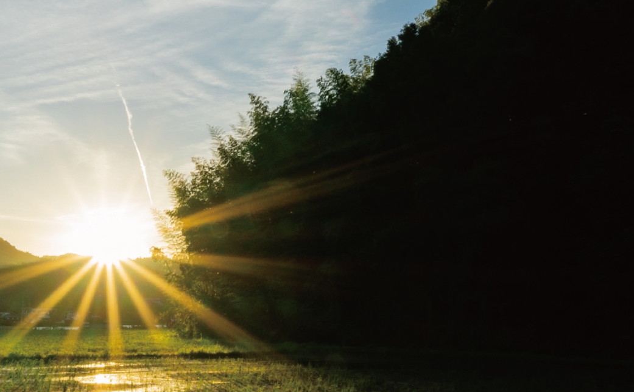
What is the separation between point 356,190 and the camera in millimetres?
28490

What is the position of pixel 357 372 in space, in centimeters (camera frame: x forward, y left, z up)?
(1671, -112, -499)

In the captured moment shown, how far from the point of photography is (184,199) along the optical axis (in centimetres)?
3781

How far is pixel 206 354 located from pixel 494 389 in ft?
35.9

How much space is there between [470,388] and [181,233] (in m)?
26.5

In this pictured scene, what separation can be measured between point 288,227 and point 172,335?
1186 cm

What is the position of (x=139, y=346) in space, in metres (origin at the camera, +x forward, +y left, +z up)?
(23.68, 7.11, -6.09)

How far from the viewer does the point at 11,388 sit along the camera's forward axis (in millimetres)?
12138

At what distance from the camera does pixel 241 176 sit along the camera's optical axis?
35.4 meters

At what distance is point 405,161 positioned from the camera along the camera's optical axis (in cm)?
2751

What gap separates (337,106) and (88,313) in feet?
165

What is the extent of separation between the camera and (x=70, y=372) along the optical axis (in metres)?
15.4

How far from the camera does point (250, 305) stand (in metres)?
31.0

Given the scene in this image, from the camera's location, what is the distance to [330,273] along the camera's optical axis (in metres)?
27.8

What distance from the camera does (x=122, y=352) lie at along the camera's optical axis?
20810 mm

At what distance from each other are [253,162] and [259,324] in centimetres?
948

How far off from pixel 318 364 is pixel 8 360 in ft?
30.8

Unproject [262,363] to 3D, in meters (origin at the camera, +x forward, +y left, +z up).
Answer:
(18.36, 1.70, -5.24)
